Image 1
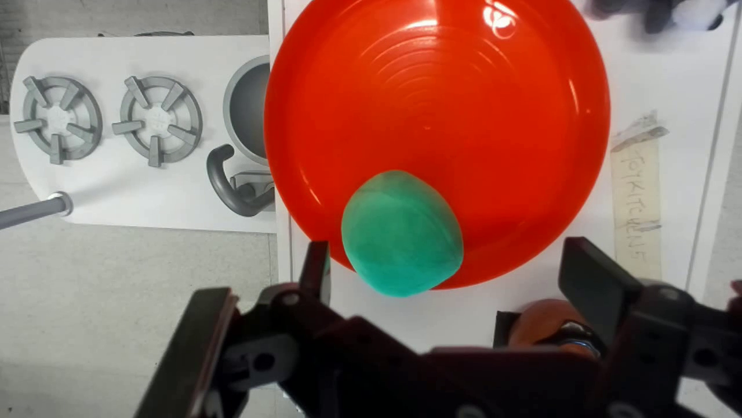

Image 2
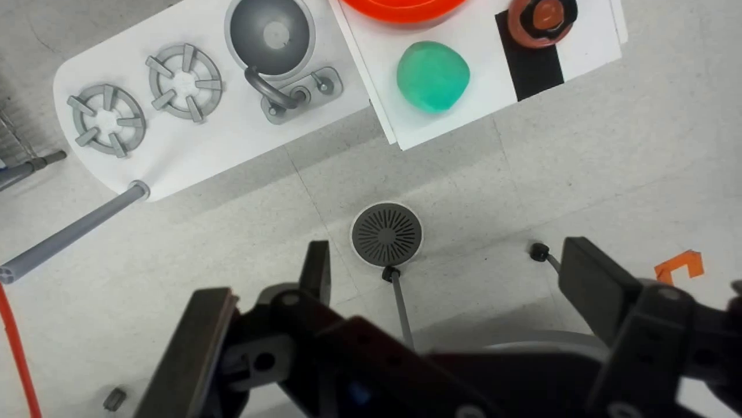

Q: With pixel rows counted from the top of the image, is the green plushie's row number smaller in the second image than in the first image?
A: yes
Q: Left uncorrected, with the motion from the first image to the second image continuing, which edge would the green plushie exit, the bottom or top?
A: top
